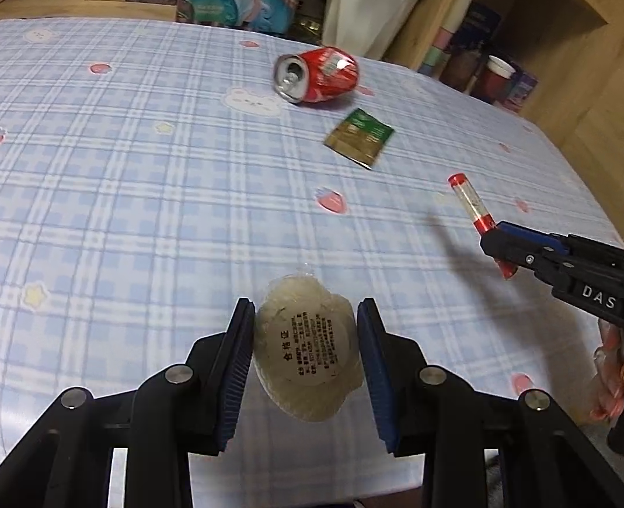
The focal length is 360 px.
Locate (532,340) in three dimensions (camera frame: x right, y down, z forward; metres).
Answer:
(0.205, 0.086, 0.285)

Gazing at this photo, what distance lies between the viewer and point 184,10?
45.6cm

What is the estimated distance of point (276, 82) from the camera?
0.374m

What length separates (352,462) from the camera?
0.187 meters

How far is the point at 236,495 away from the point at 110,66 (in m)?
0.430

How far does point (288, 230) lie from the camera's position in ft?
0.888

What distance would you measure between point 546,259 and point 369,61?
503 millimetres

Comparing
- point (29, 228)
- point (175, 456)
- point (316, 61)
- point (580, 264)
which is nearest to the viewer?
point (175, 456)

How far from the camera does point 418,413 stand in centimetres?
7.0

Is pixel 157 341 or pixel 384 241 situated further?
pixel 384 241

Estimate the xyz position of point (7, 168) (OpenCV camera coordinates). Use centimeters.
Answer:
(-24.9, -6.2, 20.9)

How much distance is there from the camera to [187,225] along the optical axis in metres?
0.243

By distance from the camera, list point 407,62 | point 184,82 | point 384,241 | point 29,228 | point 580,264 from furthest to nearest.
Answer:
1. point 407,62
2. point 184,82
3. point 384,241
4. point 29,228
5. point 580,264

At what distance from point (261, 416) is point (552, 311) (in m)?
0.314

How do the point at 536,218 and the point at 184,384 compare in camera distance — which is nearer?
the point at 184,384

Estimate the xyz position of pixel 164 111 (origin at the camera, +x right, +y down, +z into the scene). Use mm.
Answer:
(-144, -136, 309)

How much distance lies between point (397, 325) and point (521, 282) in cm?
17.6

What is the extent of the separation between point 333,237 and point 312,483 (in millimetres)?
179

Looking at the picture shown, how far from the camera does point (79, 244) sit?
20.3 centimetres

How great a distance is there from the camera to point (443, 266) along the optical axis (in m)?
0.304

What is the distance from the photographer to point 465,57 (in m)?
0.652

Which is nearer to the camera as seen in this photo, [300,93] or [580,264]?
[580,264]

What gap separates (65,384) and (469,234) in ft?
1.187
